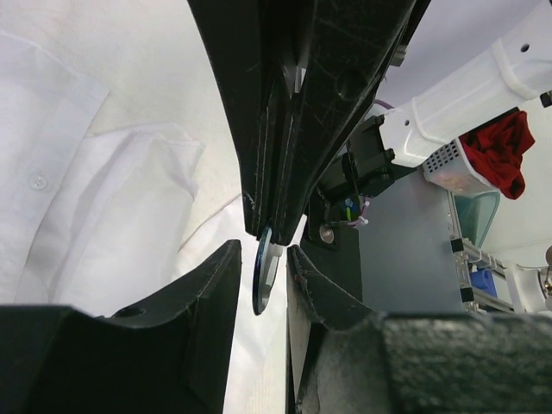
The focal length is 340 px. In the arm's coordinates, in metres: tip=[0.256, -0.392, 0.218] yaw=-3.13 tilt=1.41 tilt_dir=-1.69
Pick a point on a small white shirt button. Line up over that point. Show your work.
Small white shirt button: at (39, 183)
Spot straight below the gripper: (262, 249)
Offset right in the image ≈ -0.087 m
Offset up in the image ≈ 0.088 m
Image right, in the arm's axes = (cos(yaw), sin(yaw)) = (cos(-3.13), sin(-3.13)) = (-1.000, -0.012)
Image up, in the arm's axes = (-sin(yaw), cos(yaw)) = (0.012, -1.000)
Move = offset right * image right + offset up * image up = -0.087 * (-1.000, -0.012) + 0.088 * (0.012, -1.000) = (0.088, -0.087) m
Goal = tip + move = (0.256, -0.392) + (0.088, -0.087) = (0.344, -0.479) m
Length of the move = sqrt(0.088^2 + (-0.087)^2) = 0.124 m
Lined up already (within 0.02 m)? 0.124 >= 0.02, so no
